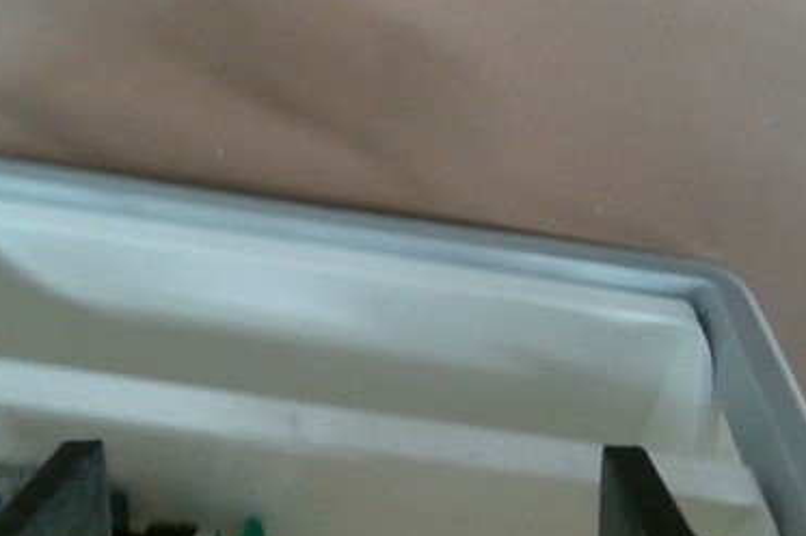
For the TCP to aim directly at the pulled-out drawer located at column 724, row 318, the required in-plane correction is 0.110m to the right and 0.009m up.
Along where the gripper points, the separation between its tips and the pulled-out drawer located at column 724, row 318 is 0.098m.
